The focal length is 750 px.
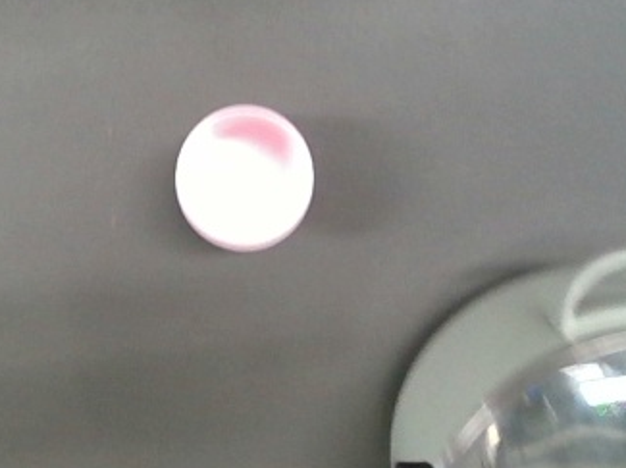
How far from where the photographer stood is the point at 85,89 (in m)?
0.48

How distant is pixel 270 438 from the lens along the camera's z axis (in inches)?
20.94

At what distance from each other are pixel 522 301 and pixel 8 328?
0.34 metres

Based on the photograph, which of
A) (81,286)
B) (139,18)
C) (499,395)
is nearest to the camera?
(499,395)

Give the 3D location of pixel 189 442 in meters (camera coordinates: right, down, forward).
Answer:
(-0.089, 0.150, 0.531)

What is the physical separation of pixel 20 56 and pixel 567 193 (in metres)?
0.37

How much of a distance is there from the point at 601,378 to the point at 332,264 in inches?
7.04

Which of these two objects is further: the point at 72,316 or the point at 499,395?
the point at 72,316

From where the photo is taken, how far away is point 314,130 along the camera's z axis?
1.603ft

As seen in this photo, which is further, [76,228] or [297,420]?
[297,420]

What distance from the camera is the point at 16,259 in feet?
1.64

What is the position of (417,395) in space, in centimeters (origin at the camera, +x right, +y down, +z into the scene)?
(6.2, 10.0, 47.2)

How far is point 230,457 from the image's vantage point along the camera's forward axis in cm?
53.4

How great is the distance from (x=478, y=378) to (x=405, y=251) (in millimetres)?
114

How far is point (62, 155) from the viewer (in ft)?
1.59

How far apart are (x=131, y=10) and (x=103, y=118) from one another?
72 mm

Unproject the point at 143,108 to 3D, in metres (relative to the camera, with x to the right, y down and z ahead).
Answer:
(-0.112, -0.083, 0.481)

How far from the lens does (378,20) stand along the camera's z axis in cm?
47.6

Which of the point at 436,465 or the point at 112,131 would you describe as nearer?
the point at 436,465

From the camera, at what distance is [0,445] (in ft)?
1.73

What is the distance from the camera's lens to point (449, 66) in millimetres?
483

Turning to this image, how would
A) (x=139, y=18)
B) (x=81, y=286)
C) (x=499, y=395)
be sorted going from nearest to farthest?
(x=499, y=395) → (x=139, y=18) → (x=81, y=286)

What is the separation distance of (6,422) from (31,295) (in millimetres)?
101
